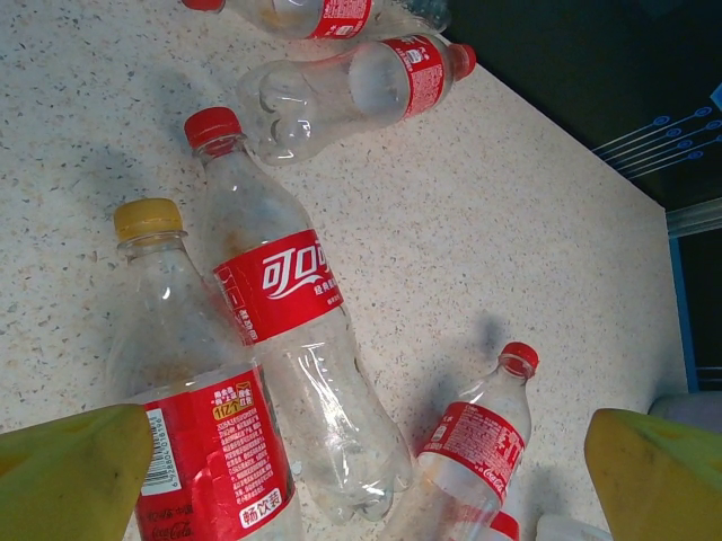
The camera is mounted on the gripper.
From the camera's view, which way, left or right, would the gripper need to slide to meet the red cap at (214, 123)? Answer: Left.
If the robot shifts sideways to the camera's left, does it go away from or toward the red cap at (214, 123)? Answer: Toward.
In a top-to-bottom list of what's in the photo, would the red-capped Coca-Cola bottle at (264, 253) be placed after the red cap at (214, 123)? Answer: Yes.
